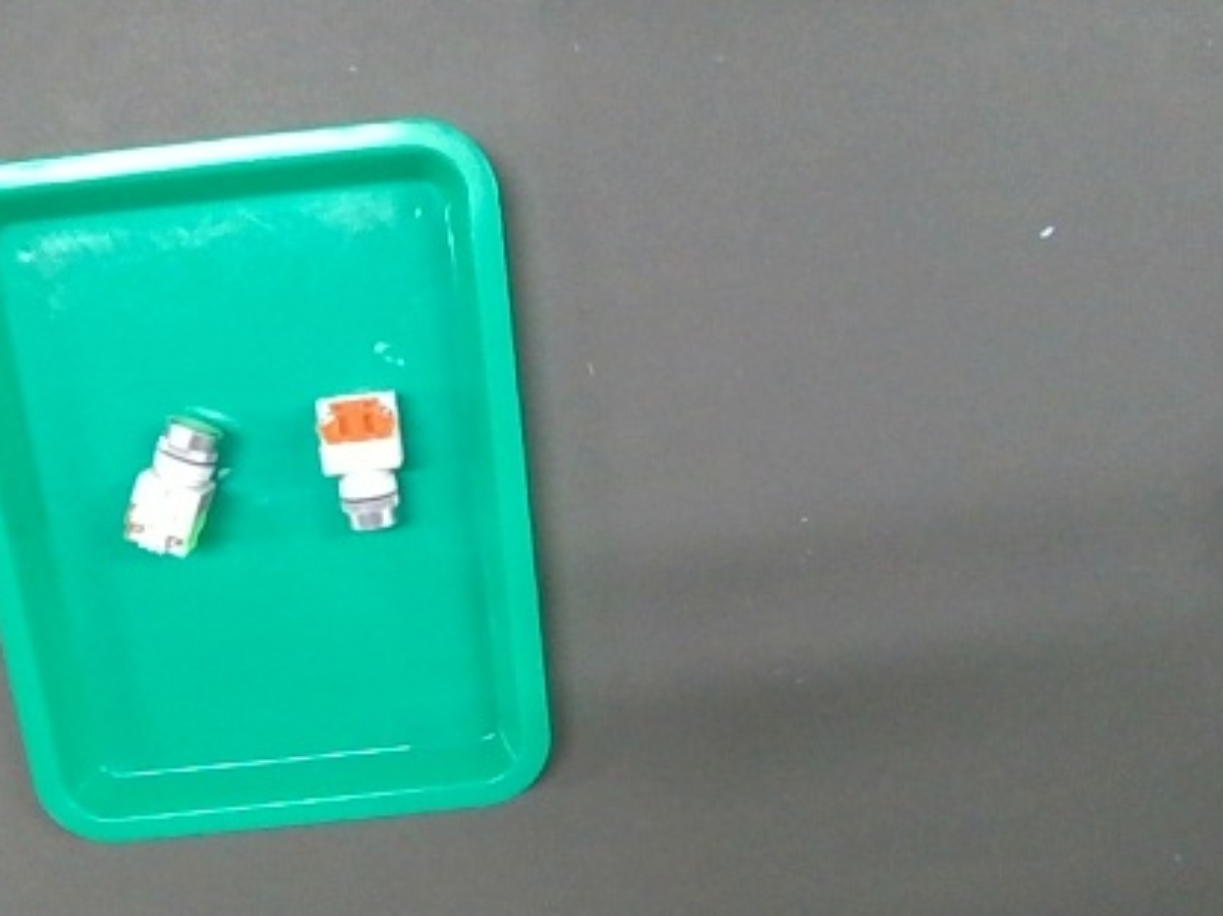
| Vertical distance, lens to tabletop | 56.4 centimetres |
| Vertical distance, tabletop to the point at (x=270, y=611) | 0.0 centimetres |
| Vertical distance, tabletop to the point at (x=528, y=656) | 2.6 centimetres |
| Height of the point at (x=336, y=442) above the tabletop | 3.1 centimetres |
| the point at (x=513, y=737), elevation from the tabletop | 2.3 centimetres |
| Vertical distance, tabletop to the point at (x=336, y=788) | 2.2 centimetres |
